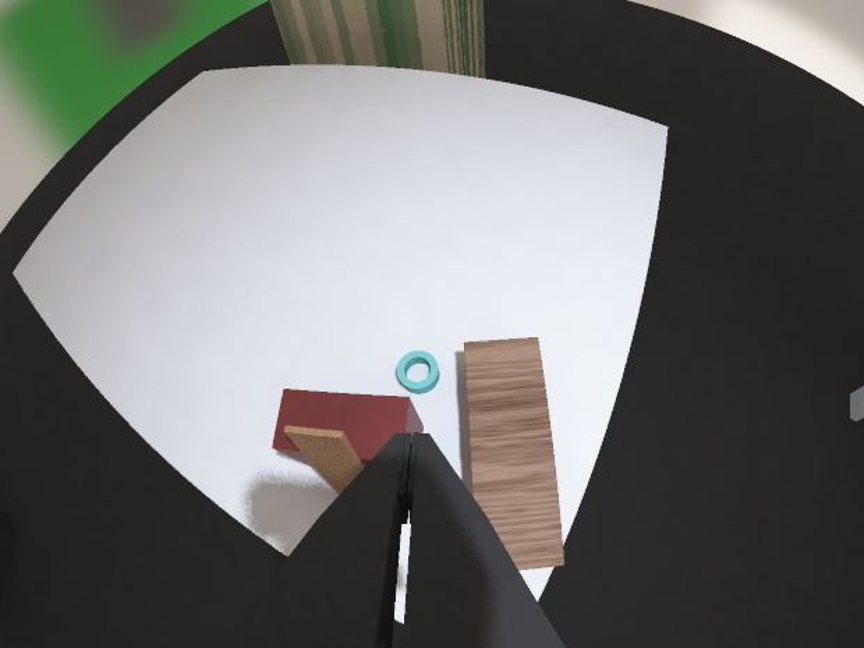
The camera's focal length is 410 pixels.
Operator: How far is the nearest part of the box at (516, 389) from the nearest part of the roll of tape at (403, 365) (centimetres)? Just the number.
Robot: 3.2
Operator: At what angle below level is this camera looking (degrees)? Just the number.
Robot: 60
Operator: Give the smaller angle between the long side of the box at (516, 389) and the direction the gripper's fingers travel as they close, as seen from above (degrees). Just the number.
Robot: 89
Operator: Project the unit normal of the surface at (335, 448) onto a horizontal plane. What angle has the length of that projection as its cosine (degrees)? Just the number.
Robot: 12
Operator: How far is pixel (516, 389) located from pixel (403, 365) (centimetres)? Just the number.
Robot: 14.3
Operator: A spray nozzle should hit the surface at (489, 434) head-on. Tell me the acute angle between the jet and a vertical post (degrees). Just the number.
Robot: 0
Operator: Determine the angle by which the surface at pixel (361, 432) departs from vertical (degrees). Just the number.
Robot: 90
